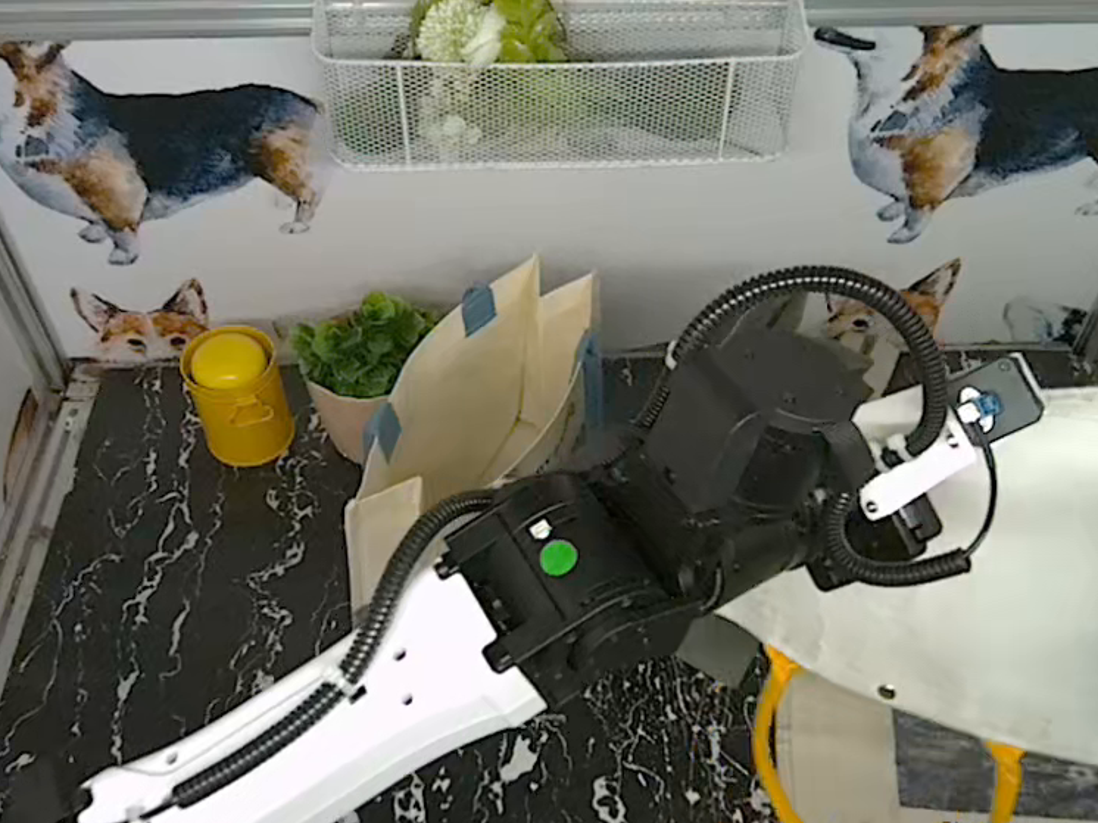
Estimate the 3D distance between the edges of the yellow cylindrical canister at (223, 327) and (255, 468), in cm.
15.0
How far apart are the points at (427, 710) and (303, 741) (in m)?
0.05
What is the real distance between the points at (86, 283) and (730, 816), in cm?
85.3
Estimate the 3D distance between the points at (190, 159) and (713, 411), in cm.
82.8
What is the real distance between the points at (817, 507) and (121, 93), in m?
0.81
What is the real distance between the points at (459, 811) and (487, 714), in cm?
51.9
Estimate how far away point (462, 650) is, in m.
0.42
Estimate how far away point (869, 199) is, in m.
1.12
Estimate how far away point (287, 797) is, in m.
0.42
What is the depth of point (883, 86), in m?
1.04
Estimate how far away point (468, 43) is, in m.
0.83
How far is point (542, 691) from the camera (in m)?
0.44
